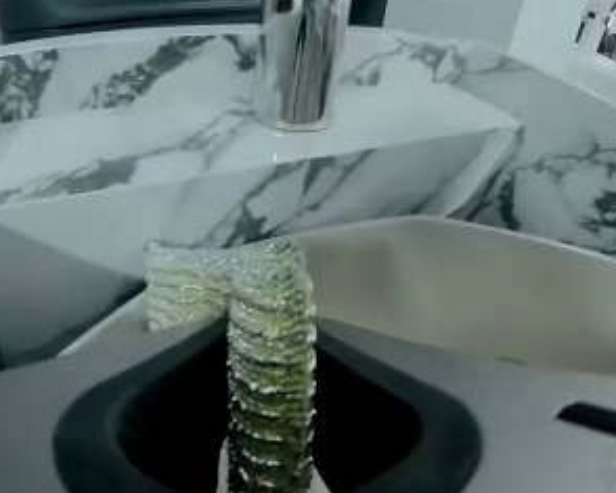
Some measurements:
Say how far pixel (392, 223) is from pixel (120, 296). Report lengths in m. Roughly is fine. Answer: 0.15
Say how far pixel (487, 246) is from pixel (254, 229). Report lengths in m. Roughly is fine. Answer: 0.12
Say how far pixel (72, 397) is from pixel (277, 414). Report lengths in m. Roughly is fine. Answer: 0.06
